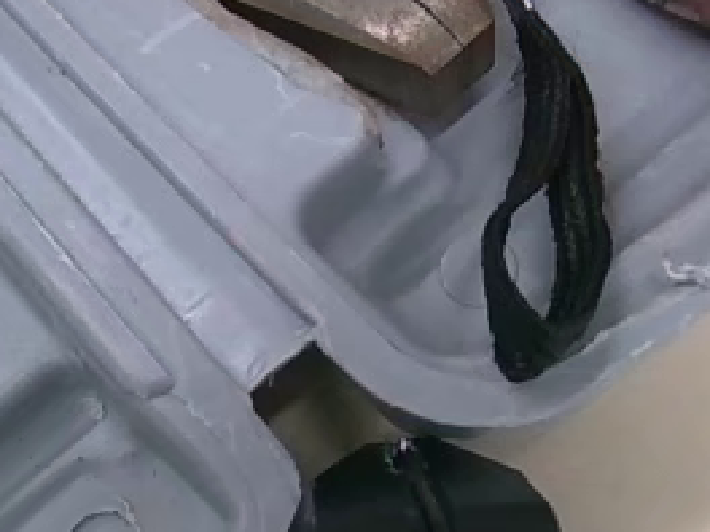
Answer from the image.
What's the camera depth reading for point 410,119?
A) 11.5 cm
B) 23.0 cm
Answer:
A
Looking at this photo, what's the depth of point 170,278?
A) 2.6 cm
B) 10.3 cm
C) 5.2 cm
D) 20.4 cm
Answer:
B
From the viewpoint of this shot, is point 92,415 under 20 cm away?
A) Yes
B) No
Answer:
A
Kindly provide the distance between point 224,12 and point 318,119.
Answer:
1.8 cm
